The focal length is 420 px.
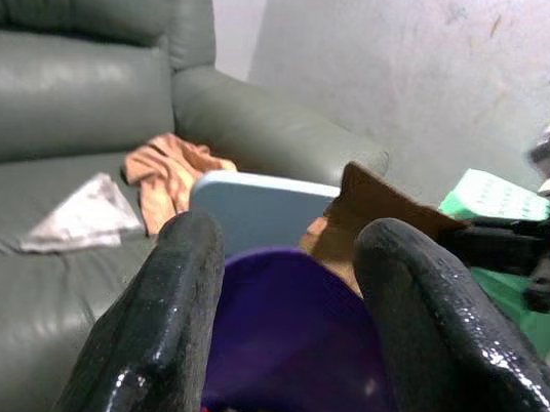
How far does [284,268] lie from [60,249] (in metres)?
0.381

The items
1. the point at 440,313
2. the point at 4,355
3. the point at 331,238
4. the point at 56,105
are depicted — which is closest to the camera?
the point at 440,313

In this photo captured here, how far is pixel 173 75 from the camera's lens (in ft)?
3.442

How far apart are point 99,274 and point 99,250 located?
0.067 m

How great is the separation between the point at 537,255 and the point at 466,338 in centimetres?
19.7

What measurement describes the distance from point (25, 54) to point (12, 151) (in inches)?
7.74

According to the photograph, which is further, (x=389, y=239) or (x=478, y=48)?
(x=478, y=48)

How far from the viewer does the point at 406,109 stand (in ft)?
3.829

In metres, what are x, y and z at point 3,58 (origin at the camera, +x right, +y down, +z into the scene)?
(-0.537, -0.292, 0.800)

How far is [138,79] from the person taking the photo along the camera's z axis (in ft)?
3.076

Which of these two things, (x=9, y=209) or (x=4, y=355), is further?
(x=9, y=209)

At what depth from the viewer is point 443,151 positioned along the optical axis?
1112mm

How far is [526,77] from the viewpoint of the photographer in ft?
3.117

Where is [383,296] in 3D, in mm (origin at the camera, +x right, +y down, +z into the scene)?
(23, 19, 89)

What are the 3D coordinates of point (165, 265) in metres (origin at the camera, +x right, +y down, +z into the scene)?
(-0.018, 0.010, 0.070)

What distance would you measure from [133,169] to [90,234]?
7.40 inches

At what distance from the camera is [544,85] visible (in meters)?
0.930

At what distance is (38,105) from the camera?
0.817 meters

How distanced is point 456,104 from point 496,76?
4.27 inches

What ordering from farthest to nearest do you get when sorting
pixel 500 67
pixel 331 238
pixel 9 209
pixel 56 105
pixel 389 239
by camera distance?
pixel 500 67 → pixel 56 105 → pixel 9 209 → pixel 331 238 → pixel 389 239

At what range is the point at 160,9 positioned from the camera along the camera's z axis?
0.954m

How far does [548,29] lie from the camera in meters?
0.909

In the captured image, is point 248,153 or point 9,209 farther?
point 248,153
